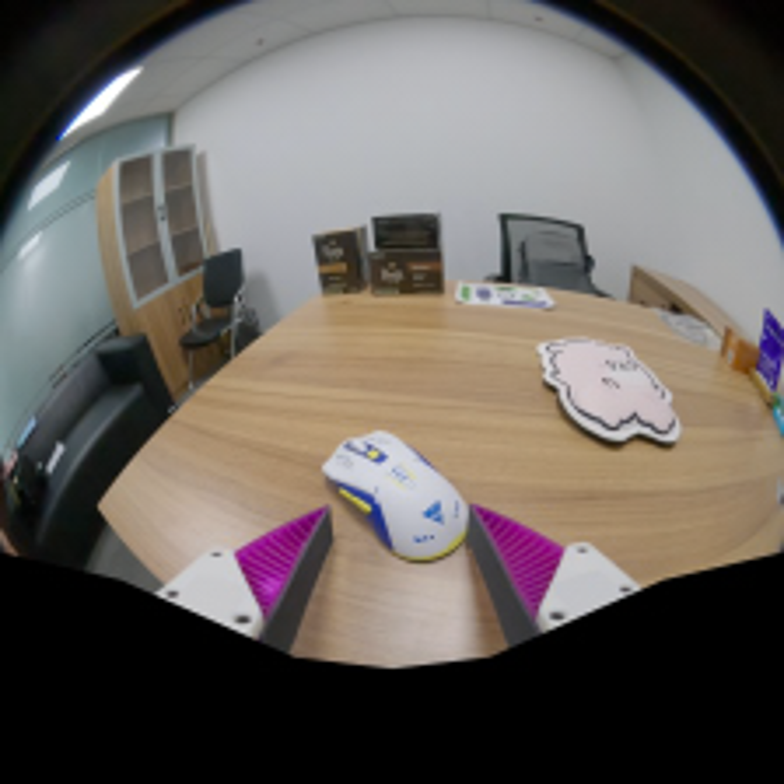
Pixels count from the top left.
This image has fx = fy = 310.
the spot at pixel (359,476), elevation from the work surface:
3 centimeters
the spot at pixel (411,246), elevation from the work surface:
10 centimeters
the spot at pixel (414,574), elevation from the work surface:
0 centimeters
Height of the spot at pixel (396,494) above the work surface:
3 centimeters
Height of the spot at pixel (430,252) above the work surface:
9 centimeters
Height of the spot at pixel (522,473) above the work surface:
0 centimeters
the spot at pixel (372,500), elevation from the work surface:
3 centimeters
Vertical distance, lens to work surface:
20 centimeters
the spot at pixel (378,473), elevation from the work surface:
4 centimeters
